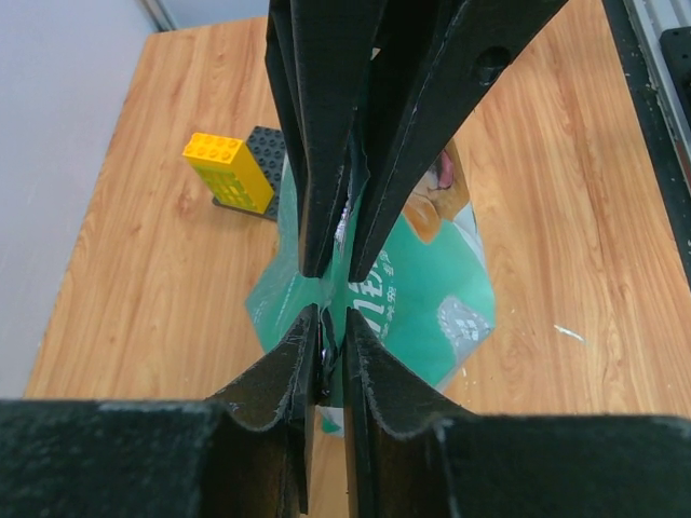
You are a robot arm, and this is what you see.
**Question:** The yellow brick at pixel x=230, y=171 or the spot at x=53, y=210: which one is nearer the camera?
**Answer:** the yellow brick at pixel x=230, y=171

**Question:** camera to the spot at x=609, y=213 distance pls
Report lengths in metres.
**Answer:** approx. 0.493 m

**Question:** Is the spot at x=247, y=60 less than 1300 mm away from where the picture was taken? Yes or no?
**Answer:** yes

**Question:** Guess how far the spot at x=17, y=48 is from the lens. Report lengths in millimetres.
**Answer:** approx. 539 mm

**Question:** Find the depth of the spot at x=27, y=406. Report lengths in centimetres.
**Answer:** approx. 3.4 cm

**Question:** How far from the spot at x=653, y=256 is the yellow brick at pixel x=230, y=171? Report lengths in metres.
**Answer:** approx. 0.436 m

